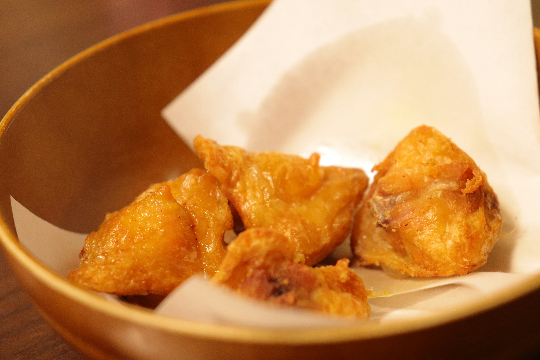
**Question:** What depth does the camera see the fried chicken piece at (x=288, y=193) at?
**Answer:** 251 mm

